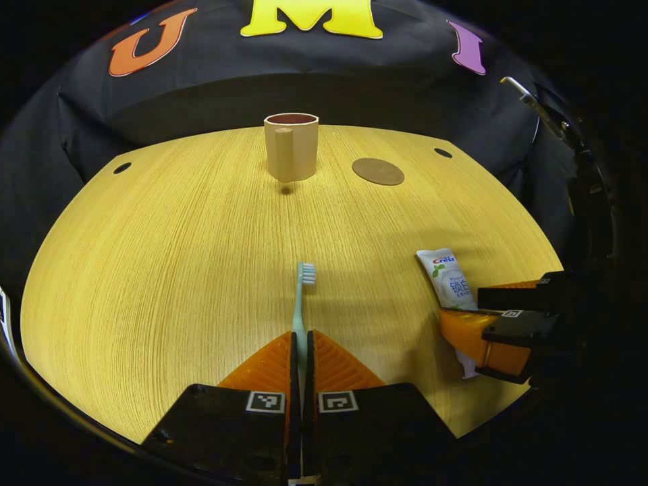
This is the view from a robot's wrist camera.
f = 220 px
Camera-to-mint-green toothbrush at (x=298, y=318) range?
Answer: 149 mm
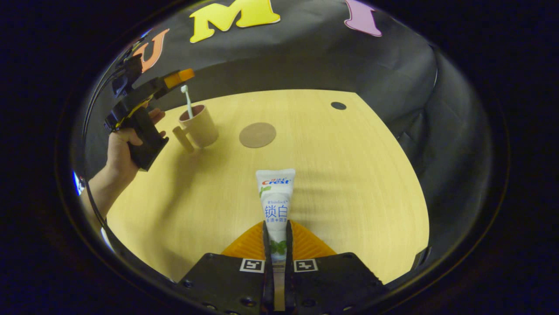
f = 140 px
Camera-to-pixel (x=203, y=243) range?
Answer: 184 mm
